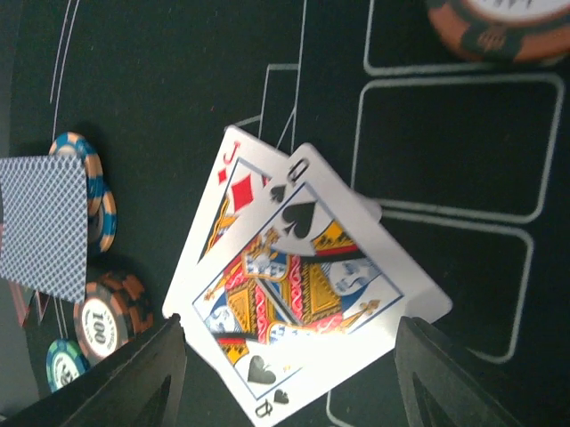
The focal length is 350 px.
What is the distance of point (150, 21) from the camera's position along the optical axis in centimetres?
14.0

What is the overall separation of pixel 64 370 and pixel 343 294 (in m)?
0.158

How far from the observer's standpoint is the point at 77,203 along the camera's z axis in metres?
0.154

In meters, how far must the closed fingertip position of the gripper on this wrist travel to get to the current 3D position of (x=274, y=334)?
0.023

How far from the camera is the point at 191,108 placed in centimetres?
13.1

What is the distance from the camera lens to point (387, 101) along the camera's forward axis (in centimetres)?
9.4

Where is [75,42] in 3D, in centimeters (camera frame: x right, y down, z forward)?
(-10.0, -8.4, 16.8)

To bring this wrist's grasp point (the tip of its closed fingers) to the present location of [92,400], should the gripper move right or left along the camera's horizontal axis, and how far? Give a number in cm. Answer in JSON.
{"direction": "left", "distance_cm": 3.3}

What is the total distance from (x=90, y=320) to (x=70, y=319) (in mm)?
47

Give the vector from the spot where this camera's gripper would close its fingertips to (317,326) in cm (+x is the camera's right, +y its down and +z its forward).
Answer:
(0.8, 0.1, 1.3)

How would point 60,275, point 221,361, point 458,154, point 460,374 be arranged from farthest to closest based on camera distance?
point 60,275 > point 221,361 > point 458,154 > point 460,374

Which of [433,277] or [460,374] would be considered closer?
[460,374]

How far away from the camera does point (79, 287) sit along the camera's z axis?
0.155 metres

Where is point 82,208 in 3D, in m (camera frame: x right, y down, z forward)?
(-0.088, -0.003, 0.153)

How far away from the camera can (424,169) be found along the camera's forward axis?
9.1 centimetres

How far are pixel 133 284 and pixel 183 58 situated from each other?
0.315 ft

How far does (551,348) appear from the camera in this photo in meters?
0.080

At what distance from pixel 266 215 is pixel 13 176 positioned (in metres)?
0.154

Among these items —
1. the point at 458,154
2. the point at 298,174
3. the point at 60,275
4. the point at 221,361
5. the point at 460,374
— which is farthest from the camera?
the point at 60,275

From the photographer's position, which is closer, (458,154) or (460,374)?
(460,374)

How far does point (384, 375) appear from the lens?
101 mm

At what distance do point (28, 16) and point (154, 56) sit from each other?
0.358ft

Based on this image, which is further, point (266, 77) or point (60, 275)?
point (60, 275)

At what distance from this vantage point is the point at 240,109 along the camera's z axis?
0.393ft

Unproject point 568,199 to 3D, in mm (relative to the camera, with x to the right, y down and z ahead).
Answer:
(63, -3, 76)

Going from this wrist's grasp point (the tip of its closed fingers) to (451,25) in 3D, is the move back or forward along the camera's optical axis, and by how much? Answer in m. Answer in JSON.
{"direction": "back", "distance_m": 0.024}

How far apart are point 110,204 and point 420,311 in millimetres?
136
